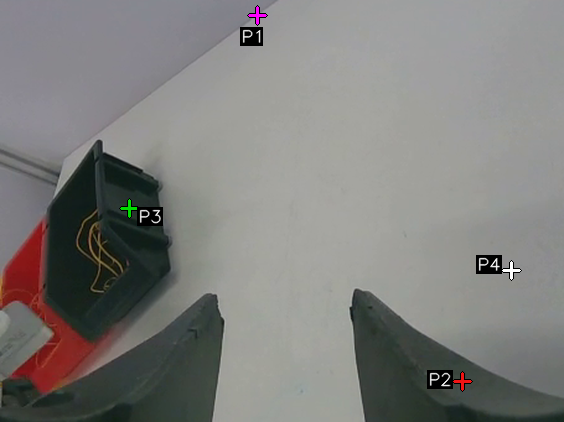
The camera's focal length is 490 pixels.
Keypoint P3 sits 0.487 m from the camera.
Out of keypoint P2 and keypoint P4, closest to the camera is keypoint P2.
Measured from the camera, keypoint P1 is 0.559 m away.
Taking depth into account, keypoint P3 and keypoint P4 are 0.364 m apart.
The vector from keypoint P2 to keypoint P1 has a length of 0.545 m.
